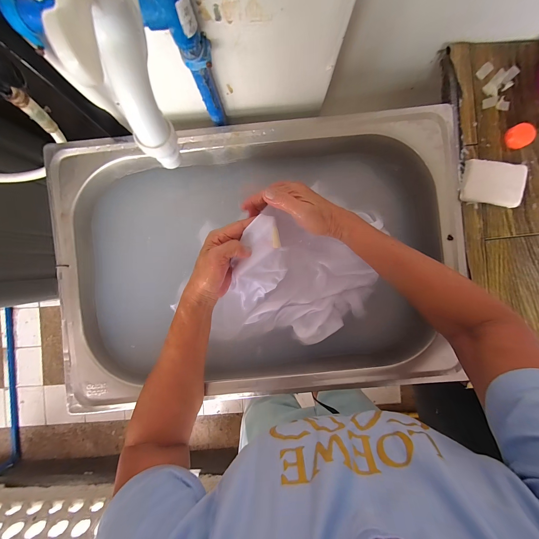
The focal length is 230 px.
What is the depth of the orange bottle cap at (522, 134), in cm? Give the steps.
Edge pixels: (504, 135), (536, 135)
Actual size ≈ 4.5 cm
Size in the image = 536 − 504 = 32 px
Distance = focal length × actual size / size in the image = 230 × 4.5 / 32 = 32.3 cm
